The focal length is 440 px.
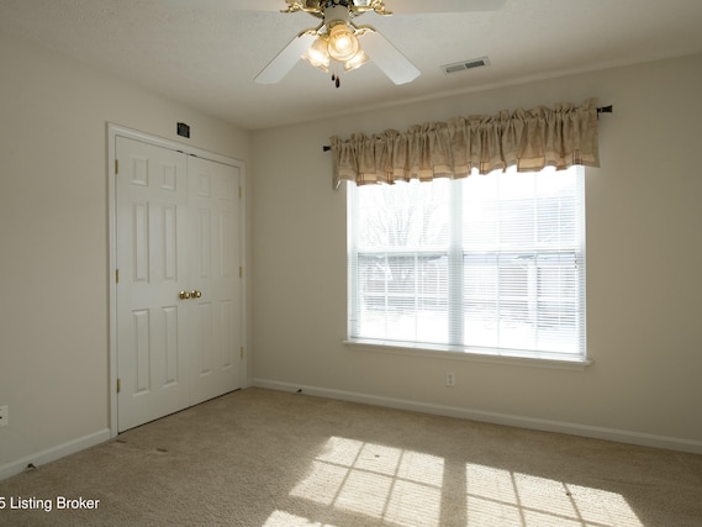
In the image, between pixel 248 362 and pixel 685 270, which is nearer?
pixel 685 270

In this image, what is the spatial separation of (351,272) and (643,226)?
2.20m

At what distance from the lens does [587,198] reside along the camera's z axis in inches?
118

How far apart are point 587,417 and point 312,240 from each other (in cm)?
257

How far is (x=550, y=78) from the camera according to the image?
10.2 ft

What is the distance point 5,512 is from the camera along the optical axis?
215 centimetres

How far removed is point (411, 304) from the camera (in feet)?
11.9

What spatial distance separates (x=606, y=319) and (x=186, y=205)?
129 inches

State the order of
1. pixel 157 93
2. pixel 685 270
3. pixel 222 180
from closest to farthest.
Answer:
1. pixel 685 270
2. pixel 157 93
3. pixel 222 180

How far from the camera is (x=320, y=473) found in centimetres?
253

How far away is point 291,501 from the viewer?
87.7 inches

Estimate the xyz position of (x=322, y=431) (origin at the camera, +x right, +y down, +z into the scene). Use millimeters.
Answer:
(-204, 1210, 3157)

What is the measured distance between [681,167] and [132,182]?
3.72m

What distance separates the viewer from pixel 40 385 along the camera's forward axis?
8.73 ft

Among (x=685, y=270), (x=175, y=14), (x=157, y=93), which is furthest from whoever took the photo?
(x=157, y=93)

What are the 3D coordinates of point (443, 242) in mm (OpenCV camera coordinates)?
(745, -169, 3510)

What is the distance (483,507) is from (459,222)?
2003 mm

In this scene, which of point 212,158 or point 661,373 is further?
point 212,158

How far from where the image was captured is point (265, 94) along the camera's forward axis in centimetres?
341

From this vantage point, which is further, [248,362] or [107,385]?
[248,362]

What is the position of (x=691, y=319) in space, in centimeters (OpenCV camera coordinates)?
(215, 35, 274)

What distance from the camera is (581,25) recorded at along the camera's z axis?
96.4 inches

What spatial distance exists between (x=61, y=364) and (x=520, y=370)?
309 centimetres
